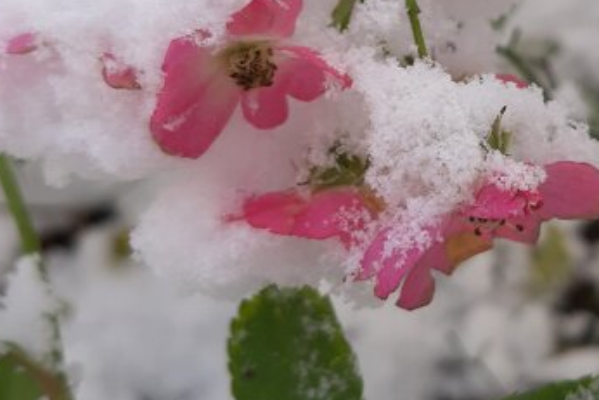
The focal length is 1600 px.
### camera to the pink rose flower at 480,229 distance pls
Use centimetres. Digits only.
17.5

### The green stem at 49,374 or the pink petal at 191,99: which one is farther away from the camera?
green stem

